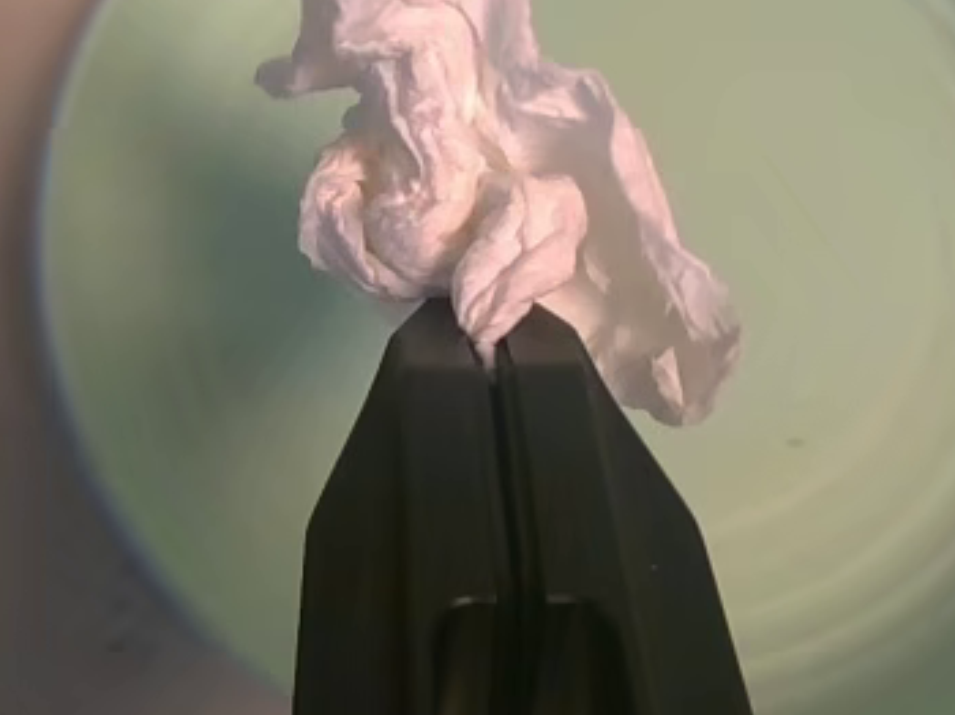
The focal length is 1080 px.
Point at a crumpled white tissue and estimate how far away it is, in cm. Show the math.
Pixel: (470, 167)
Endpoints: (340, 276), (606, 90)
Span in the image = √((606 − 340)² + (276 − 90)²) = 325 px
Actual span ≈ 3.7 cm
Depth = focal length × actual span ÷ span in the image = 1080 × 3.7 ÷ 325 = 12.3 cm
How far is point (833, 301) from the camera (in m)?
0.197
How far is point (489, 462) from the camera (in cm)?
9.4
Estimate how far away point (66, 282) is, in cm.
18.3
